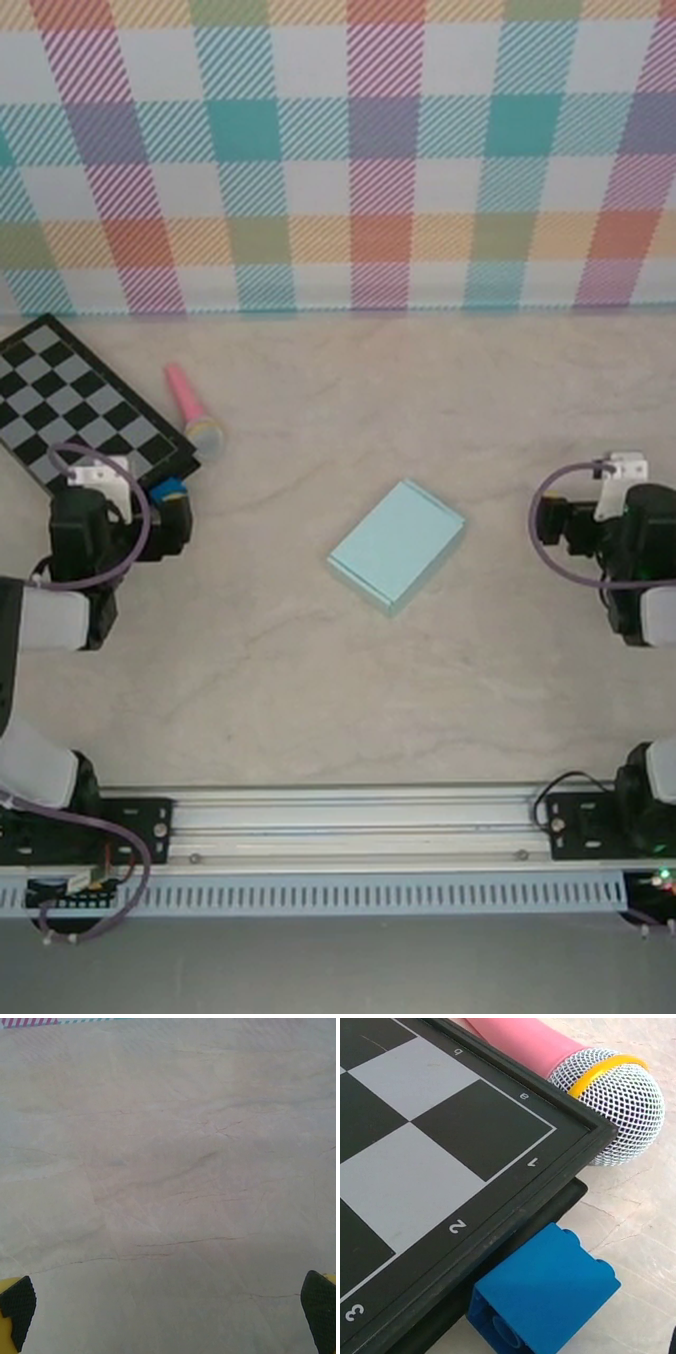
remaining stroke from the gripper tips to the small blue brick near (545,1297):
3 centimetres
wrist frame vert delta from the tool axis to the pink toy microphone near (560,1062):
5 centimetres up
approach-axis distance from the fingertips to the pink toy microphone near (560,1062):
13 centimetres
